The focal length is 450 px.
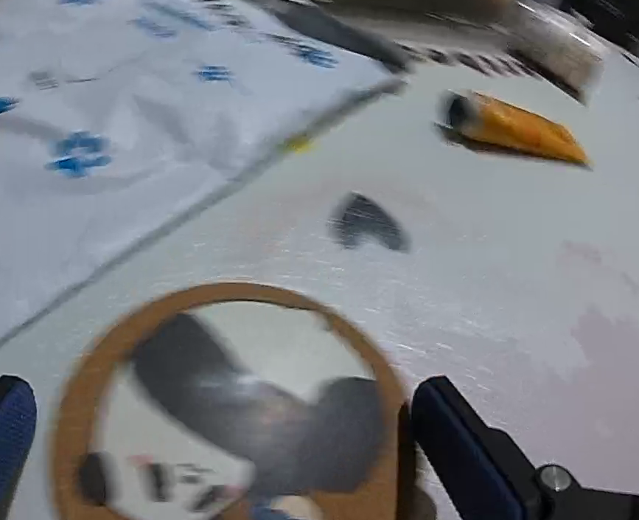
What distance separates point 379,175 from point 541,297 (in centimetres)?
8.4

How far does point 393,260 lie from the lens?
0.528 ft

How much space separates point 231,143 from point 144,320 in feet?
0.254

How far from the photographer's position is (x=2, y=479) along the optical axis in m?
0.073

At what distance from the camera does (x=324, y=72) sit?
198mm

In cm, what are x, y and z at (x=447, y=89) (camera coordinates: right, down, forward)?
(8.1, -9.9, 25.1)

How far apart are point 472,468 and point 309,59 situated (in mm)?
183

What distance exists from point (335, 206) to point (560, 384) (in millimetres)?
110

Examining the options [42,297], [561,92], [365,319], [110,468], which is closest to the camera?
[110,468]

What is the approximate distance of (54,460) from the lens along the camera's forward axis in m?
0.093

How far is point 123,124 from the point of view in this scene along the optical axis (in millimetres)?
157

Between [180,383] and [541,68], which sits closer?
[180,383]

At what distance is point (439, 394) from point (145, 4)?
0.226m

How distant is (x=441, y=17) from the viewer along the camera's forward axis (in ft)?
1.093

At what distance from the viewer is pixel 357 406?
124mm

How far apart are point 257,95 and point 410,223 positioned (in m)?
0.080

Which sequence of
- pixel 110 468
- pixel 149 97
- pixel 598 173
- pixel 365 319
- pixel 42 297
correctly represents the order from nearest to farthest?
pixel 110 468, pixel 42 297, pixel 365 319, pixel 149 97, pixel 598 173

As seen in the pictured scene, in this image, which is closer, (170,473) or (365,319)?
(170,473)

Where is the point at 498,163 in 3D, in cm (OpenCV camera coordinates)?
(9.4, -4.8, 21.6)

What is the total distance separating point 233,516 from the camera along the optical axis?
0.098 meters

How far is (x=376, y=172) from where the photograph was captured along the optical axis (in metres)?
0.187

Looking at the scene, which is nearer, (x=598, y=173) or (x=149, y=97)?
(x=149, y=97)

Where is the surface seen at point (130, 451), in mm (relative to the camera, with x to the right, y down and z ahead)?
(-46, 49, 100)
